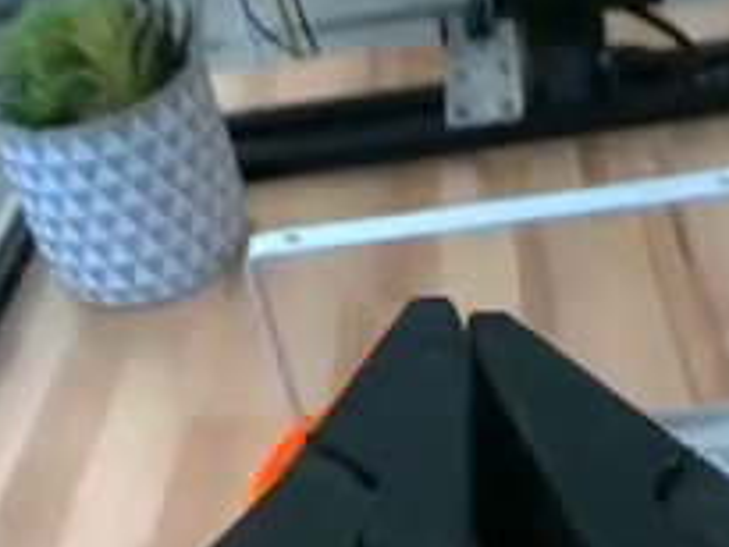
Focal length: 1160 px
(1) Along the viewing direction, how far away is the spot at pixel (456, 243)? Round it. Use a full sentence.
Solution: The distance from the camera to the spot at pixel (456, 243) is 68 cm.
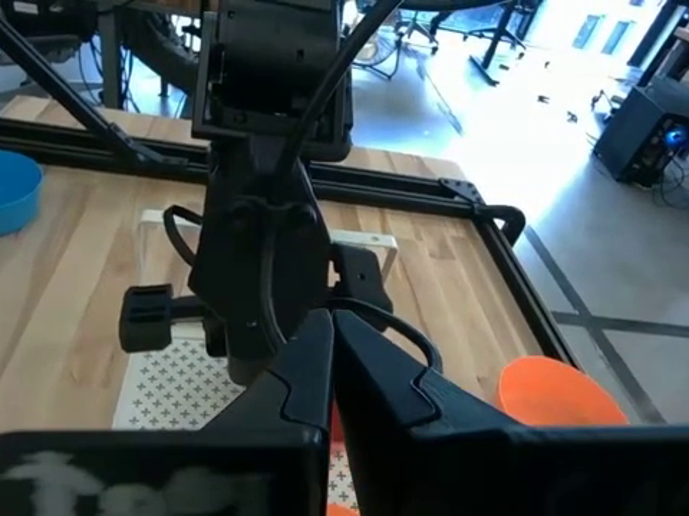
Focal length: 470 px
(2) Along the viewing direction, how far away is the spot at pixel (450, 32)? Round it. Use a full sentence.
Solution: The distance from the camera to the spot at pixel (450, 32) is 504 cm.
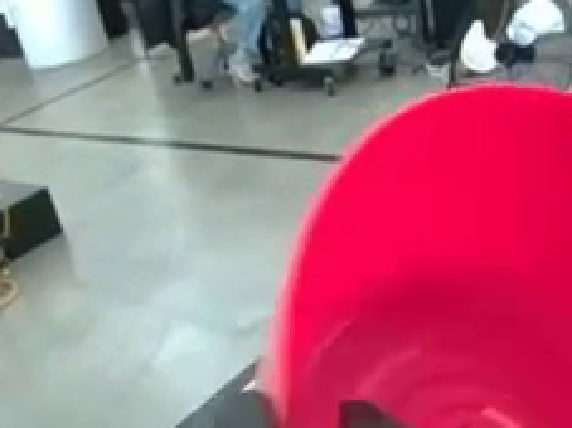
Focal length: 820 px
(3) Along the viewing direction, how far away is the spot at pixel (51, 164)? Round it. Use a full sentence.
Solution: The distance from the camera to the spot at pixel (51, 164) is 431 cm.
